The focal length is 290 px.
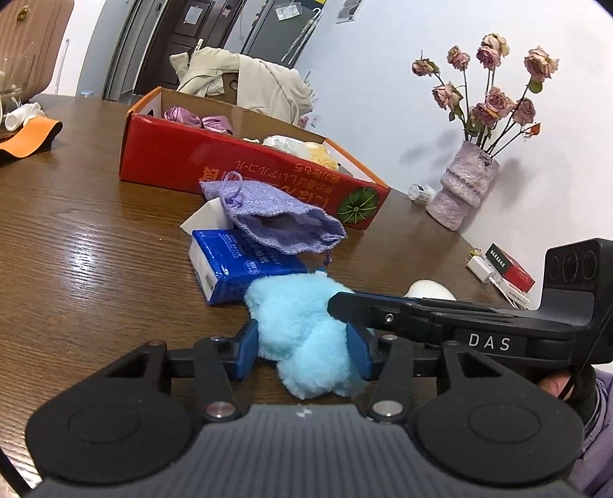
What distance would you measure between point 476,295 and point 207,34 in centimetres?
473.4

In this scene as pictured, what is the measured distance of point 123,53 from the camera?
2.395 m

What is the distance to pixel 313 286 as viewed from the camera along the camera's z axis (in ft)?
0.585

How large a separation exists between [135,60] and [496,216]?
454.7 centimetres

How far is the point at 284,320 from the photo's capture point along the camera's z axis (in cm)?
15.1

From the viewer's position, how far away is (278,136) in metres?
0.451

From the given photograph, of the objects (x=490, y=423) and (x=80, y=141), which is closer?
(x=490, y=423)

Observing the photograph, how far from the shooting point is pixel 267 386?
5.77 inches

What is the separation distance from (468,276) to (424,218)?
0.238m

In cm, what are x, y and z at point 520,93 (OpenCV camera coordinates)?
(64.2, -48.2, 56.4)

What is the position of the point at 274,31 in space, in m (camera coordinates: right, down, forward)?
(-0.312, -2.235, 2.198)

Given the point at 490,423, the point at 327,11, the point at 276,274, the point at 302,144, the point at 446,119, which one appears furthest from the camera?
the point at 327,11

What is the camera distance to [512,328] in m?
0.102

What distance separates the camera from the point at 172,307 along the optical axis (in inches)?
6.32

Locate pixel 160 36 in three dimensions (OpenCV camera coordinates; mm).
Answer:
(-2182, -3296, 2940)

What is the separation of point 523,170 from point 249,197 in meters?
0.764

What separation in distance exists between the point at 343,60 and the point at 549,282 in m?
1.966

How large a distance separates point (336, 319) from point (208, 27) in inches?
188.64

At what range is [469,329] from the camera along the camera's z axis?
4.48 inches

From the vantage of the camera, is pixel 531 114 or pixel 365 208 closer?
pixel 365 208

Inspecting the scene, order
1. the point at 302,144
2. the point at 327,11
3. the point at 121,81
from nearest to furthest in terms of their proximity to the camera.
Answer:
the point at 302,144 < the point at 327,11 < the point at 121,81

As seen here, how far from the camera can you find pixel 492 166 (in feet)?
1.991

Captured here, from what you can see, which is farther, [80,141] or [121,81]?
[121,81]
